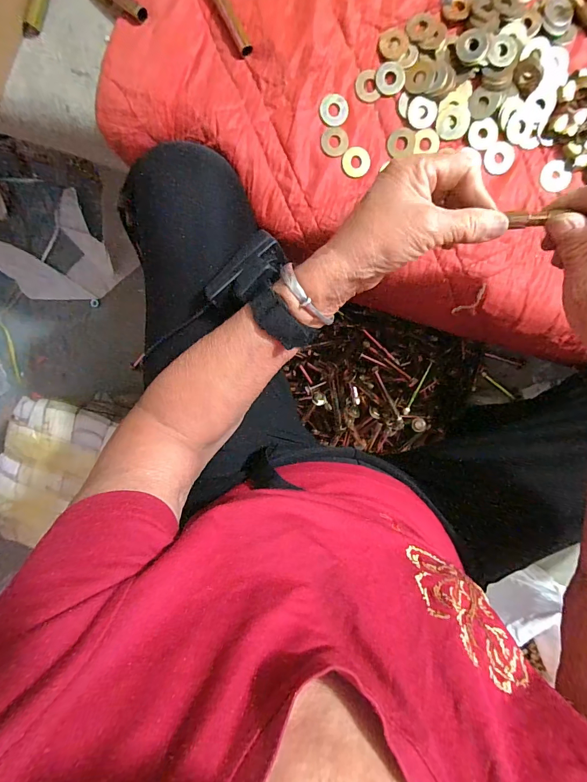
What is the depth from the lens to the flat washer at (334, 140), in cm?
31.5
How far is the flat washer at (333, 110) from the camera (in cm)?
31.1
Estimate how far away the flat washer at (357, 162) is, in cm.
32.0
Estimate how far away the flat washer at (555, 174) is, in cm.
32.2
